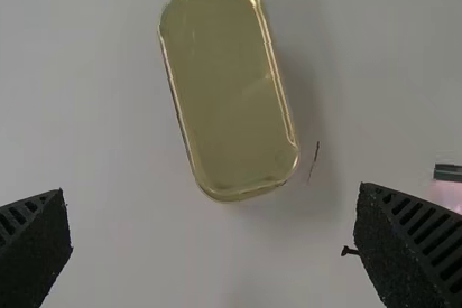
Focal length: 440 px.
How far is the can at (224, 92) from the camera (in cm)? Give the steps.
True size: about 5.0 cm
Edges: (175, 105), (281, 79)
Size in the image = sqrt((281 - 175)^2 + (105 - 79)^2) = 109 px
Depth = focal length * true size / size in the image = 440 * 5.0 / 109 = 20.2 cm
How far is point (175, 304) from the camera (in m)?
0.252
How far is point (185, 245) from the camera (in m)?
0.252
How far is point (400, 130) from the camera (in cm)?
25.4
